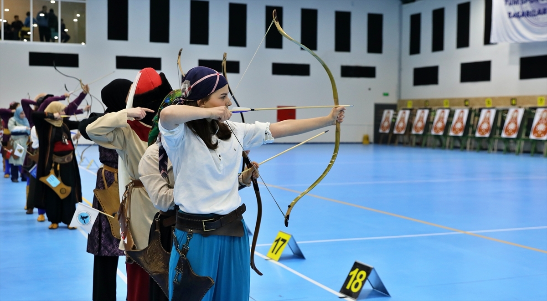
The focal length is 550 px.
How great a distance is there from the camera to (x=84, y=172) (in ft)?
35.5

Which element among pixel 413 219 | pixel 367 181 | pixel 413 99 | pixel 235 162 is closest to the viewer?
pixel 235 162

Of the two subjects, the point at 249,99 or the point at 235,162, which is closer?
the point at 235,162

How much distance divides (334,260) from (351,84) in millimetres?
17971

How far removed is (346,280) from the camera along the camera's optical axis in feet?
11.8

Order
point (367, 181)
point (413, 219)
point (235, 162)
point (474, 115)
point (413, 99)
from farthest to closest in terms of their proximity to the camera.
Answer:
point (413, 99), point (474, 115), point (367, 181), point (413, 219), point (235, 162)

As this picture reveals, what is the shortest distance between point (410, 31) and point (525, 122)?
700 centimetres

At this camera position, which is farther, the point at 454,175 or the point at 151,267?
the point at 454,175

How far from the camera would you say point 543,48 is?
1595 cm

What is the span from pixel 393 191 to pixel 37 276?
5.60 metres

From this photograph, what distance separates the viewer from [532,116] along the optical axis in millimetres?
16312

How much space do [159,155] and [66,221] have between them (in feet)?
13.3

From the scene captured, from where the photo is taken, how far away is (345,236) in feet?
17.1

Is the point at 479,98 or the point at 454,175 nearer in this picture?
the point at 454,175

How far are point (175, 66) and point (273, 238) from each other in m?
15.7

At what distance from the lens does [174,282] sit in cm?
200

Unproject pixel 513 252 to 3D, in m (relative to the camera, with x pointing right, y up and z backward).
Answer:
(2.01, -0.86, -4.57)

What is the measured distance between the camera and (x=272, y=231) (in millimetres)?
5441

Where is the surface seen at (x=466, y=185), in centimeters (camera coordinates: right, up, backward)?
(316, -57, -894)

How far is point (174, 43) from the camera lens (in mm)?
19375

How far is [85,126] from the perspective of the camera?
2.80 metres

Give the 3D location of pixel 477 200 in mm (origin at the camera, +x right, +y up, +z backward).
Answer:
(2770, -673, -7395)

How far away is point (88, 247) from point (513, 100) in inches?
646
